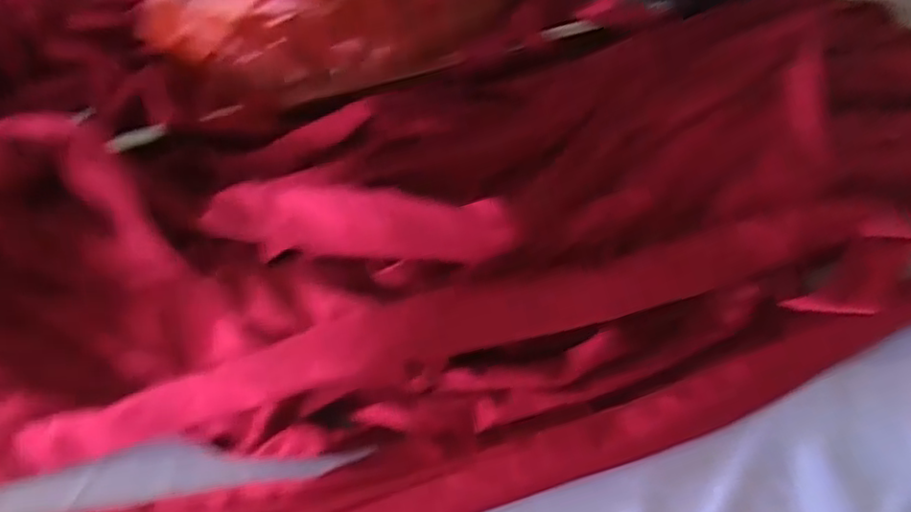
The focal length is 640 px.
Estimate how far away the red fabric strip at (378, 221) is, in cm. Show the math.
Endpoints: (201, 219), (514, 225)
True span ≈ 17.5 cm
Span in pixels = sqrt((514 - 201)^2 + (225 - 219)^2) = 313 px
Depth = focal length * true span / span in pixels = 640 * 17.5 / 313 = 35.8 cm
